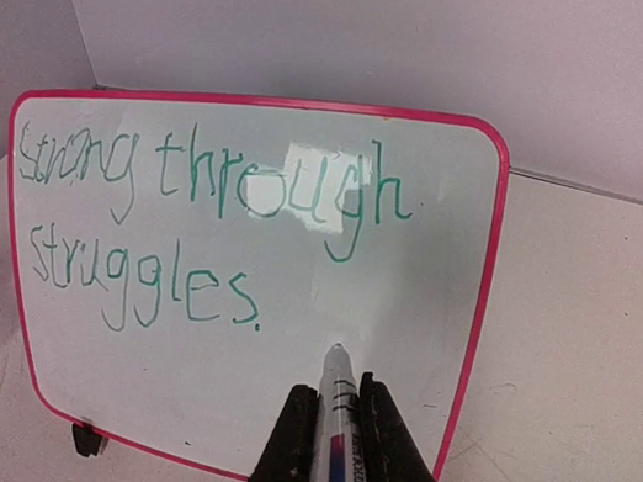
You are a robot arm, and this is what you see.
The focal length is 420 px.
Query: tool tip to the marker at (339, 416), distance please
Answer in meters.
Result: 0.017
